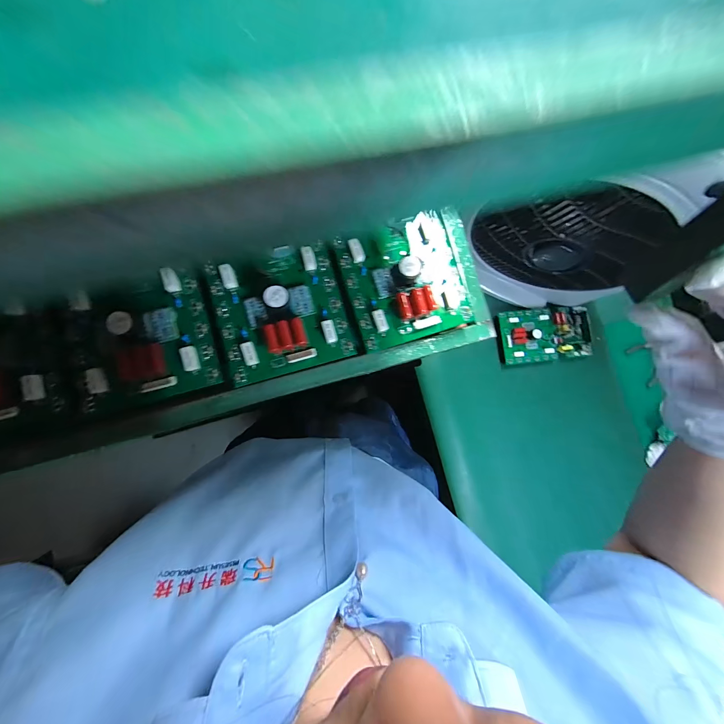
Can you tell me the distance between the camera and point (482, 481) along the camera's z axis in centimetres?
76.3

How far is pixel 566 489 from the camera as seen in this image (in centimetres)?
70.6

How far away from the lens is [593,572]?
291mm

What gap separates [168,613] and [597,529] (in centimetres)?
77.9

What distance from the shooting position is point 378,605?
0.204m

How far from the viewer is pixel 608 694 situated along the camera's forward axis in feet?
0.611

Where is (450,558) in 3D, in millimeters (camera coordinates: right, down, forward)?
(71, 159, 253)

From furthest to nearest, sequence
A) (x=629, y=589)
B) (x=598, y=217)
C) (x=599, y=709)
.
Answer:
(x=598, y=217), (x=629, y=589), (x=599, y=709)

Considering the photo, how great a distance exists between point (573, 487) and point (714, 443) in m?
0.579

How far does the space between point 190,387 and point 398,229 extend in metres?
0.271

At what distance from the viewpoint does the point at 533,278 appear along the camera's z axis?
0.669 m

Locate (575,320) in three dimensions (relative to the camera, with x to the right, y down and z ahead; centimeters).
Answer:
(51.0, -9.8, 74.5)

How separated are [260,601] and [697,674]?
0.316 meters

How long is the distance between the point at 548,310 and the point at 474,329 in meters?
0.502

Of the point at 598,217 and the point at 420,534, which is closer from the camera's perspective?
the point at 420,534

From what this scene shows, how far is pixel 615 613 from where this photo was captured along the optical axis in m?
0.251

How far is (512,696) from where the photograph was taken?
6.93 inches

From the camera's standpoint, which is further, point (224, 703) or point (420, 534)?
point (420, 534)

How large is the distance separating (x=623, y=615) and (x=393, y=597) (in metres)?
0.196

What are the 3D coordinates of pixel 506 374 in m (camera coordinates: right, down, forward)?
(0.360, 0.031, 0.776)

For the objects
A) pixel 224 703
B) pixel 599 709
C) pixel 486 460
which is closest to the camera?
pixel 224 703

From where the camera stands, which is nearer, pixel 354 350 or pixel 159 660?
pixel 159 660

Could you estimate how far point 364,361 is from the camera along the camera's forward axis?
349mm
